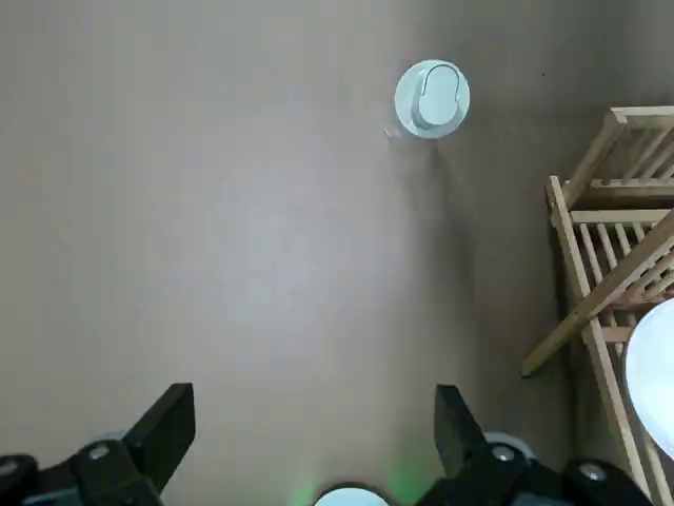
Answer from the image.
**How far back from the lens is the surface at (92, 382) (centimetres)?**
It's 66 cm away.

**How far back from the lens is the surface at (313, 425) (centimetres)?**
It's 67 cm away.

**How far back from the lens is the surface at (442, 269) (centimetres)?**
It's 59 cm away.

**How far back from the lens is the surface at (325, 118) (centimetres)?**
It's 54 cm away.

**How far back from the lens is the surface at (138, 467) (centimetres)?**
It's 11 cm away.

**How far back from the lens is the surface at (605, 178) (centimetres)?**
It's 51 cm away.

